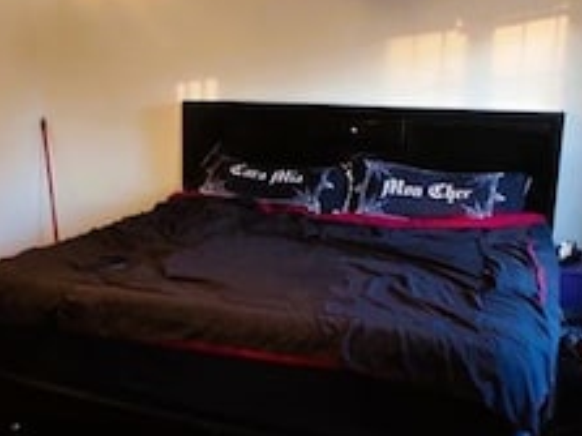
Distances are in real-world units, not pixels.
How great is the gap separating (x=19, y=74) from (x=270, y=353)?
9.09 feet

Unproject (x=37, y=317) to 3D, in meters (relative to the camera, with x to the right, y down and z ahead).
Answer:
(-0.76, 0.30, 2.24)

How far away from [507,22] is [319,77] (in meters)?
0.92

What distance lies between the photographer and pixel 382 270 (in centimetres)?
261

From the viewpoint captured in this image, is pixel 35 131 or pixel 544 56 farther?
pixel 35 131

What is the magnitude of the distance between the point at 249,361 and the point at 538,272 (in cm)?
114

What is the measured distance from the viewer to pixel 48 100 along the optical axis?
4.34m

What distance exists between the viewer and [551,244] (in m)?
3.24

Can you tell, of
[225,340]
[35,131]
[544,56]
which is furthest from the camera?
[35,131]

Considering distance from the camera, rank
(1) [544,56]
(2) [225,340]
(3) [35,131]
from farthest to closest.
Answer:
(3) [35,131] → (1) [544,56] → (2) [225,340]

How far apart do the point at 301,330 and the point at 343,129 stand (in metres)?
1.96

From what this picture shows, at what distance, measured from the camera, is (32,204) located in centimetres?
437

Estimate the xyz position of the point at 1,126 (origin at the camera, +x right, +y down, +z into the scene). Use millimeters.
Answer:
(-1578, -496, 4039)

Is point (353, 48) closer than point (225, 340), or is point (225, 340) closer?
point (225, 340)

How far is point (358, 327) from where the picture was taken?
6.62 feet

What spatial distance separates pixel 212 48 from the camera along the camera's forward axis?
4.11 m

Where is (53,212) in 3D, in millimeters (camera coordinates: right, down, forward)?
(-1436, -31, 4496)

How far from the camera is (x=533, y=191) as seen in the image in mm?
3578

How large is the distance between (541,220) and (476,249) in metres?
0.64

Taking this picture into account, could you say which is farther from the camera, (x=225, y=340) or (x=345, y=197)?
(x=345, y=197)

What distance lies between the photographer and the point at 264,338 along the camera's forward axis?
2.06m

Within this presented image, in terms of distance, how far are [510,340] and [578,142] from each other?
73.9 inches

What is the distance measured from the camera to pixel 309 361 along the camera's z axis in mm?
2040
